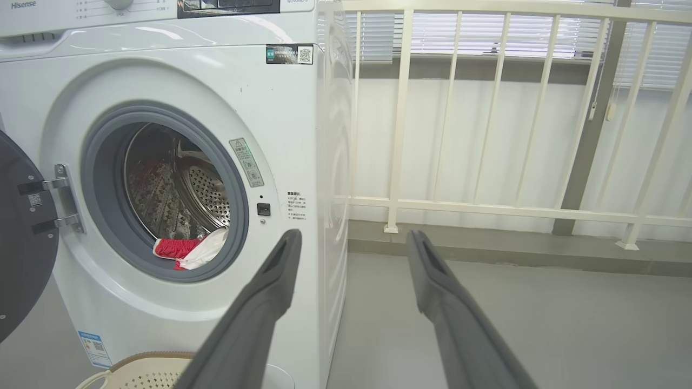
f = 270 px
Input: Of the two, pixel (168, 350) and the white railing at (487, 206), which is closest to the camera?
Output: pixel (168, 350)
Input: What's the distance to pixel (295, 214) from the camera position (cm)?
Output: 43.7
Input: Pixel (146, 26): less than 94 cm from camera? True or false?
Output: true
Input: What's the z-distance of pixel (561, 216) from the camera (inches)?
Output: 52.0
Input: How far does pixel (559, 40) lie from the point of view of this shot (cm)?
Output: 112.2
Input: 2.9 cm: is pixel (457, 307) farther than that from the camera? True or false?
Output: true
